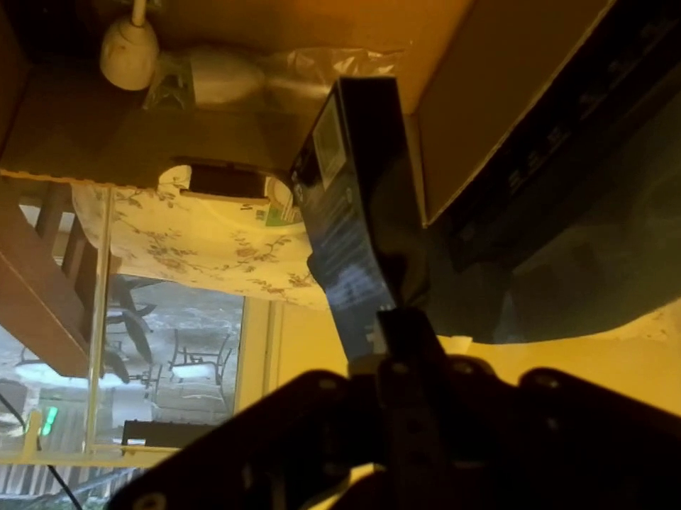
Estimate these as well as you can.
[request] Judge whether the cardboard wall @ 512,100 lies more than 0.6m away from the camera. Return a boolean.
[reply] False
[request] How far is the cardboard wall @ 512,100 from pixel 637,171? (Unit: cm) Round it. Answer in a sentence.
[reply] From the cardboard wall @ 512,100 to pixel 637,171 it is 7cm.
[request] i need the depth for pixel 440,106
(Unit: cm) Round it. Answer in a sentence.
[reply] Measured from the camera, pixel 440,106 is 36cm away.
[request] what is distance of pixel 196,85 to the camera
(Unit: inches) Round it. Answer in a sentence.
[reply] Pixel 196,85 has a depth from the camera of 13in.
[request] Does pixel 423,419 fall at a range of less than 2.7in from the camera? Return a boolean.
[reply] False
